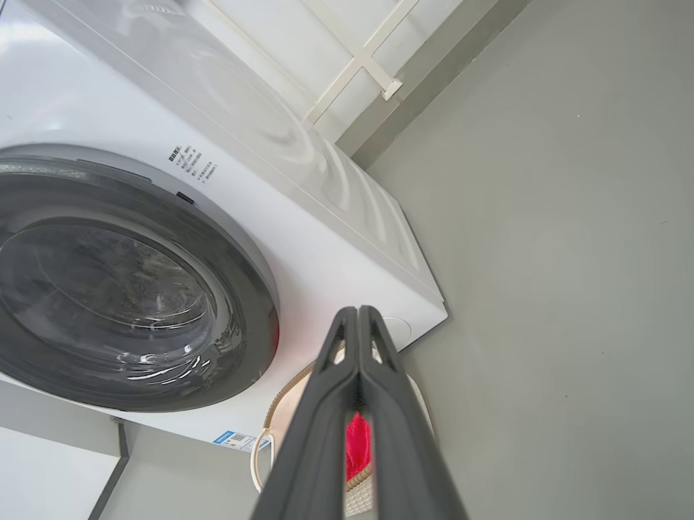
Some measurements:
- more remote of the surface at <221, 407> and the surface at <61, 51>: surface at <221, 407>
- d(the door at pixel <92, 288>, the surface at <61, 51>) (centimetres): 35
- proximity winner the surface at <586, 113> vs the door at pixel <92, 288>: door at pixel <92, 288>
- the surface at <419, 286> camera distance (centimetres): 60
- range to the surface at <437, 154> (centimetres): 98
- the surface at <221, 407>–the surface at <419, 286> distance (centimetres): 46
